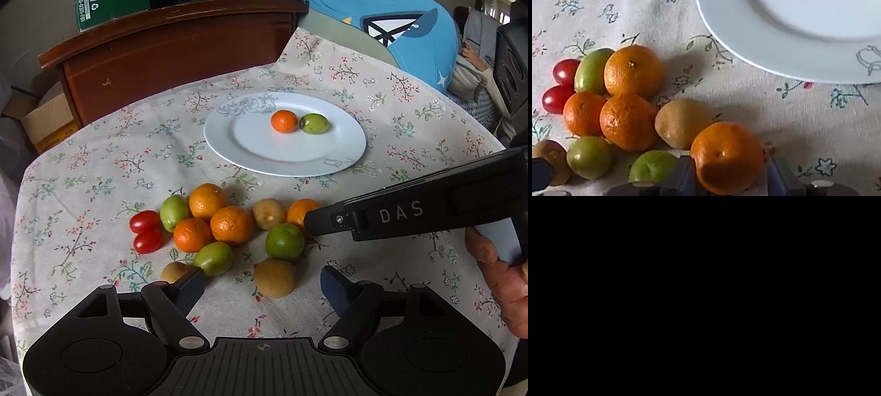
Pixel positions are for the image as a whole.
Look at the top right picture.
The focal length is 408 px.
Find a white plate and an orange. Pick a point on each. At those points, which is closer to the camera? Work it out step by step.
White plate: pixel (765, 8), depth ≈ 24.3 cm
Orange: pixel (727, 157), depth ≈ 17.1 cm
Depths: 17.1 < 24.3
Closer: orange
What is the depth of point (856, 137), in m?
0.180
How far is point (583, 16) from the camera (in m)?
0.323
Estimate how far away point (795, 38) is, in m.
0.218
